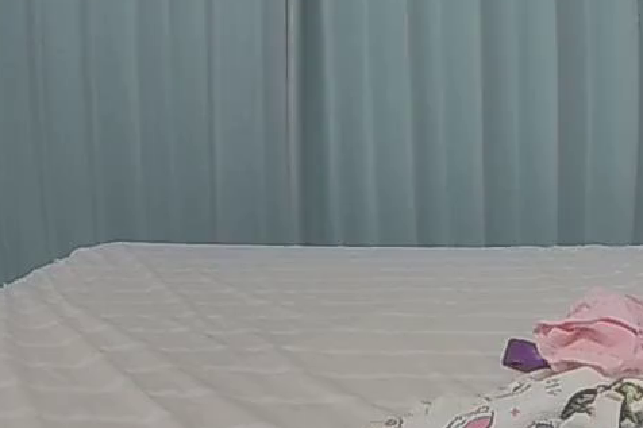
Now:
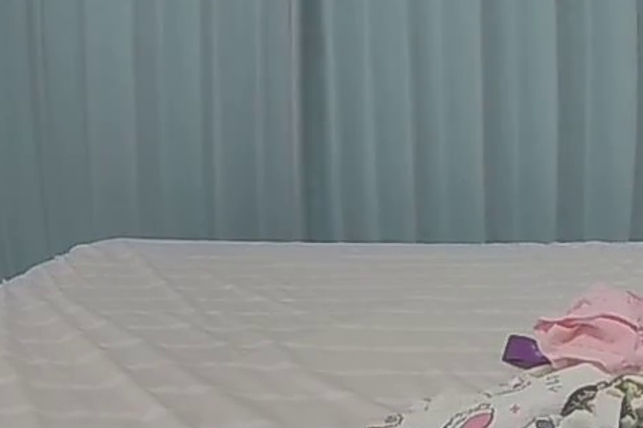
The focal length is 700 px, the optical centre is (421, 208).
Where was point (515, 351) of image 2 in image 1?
[515, 354]
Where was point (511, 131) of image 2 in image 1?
[511, 136]
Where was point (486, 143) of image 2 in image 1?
[487, 148]
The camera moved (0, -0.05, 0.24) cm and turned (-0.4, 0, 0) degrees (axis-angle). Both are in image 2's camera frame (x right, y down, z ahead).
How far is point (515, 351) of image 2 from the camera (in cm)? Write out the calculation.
Same point in image 1: (515, 354)
Lens distortion: small
Corrected for the turn = (515, 354) rotated by (0.4, 0, 0) degrees = (515, 349)
Shift in y = 349 − 351 = -2 px, too small to triangulate
Depth ≈ 80.3 cm
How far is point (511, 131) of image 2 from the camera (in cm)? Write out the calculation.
Same point in image 1: (511, 136)
Lens distortion: small
Corrected for the turn = (511, 136) rotated by (0.4, 0, 0) degrees = (511, 131)
Shift in x = 511 − 511 = 0 px, too small to triangulate
Depth ≈ 184.1 cm
